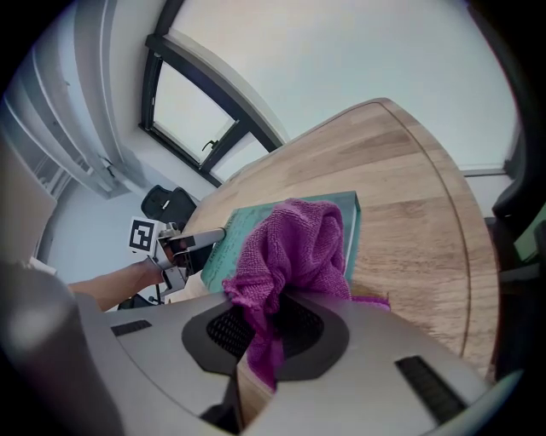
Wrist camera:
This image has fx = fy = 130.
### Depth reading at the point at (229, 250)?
212 mm

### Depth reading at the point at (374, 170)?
142 mm

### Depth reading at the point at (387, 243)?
97 mm

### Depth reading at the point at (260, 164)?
464 mm

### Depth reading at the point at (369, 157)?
155 mm

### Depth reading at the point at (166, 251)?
197 mm

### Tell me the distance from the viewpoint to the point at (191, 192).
1176 mm

